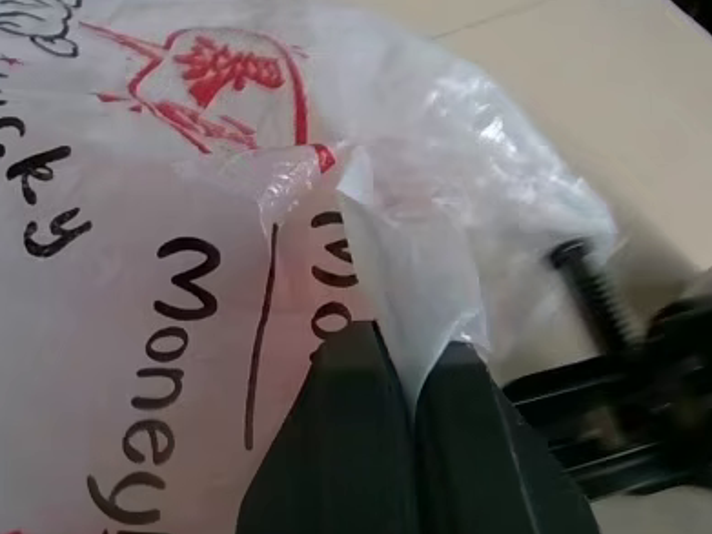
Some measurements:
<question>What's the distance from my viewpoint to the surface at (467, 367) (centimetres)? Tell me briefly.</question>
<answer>The surface at (467, 367) is at a depth of 7.8 cm.</answer>
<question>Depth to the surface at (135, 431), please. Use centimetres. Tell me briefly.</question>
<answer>In camera coordinates, the surface at (135, 431) has a depth of 10.4 cm.</answer>
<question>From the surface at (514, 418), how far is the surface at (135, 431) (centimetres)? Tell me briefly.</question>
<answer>A string stretched from the surface at (514, 418) to the surface at (135, 431) would measure 5.8 cm.</answer>
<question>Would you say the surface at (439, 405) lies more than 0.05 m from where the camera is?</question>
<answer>Yes</answer>
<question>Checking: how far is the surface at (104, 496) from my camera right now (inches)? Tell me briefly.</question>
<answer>The depth of the surface at (104, 496) is 3.9 in.</answer>
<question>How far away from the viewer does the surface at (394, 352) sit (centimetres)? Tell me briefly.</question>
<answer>The z-distance from the camera to the surface at (394, 352) is 8.1 cm.</answer>
